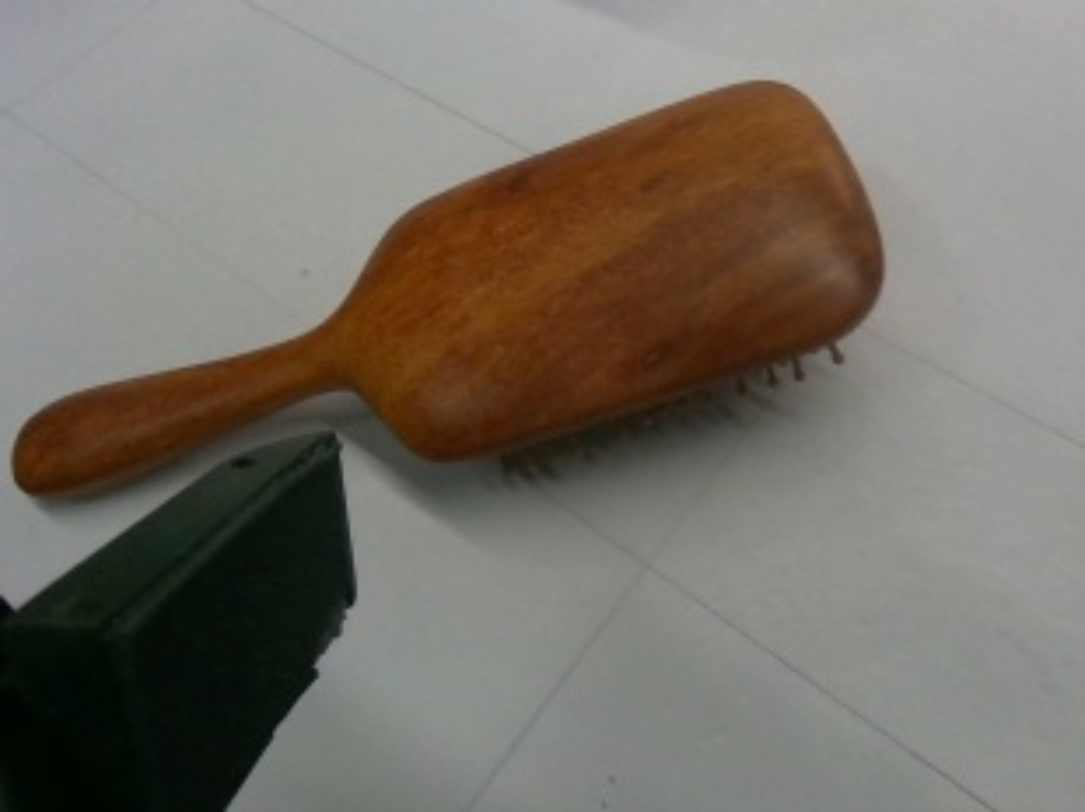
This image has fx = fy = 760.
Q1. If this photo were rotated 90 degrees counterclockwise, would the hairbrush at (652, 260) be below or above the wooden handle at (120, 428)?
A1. above

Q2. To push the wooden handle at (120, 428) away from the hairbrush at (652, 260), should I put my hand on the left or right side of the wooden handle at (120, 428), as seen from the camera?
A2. right

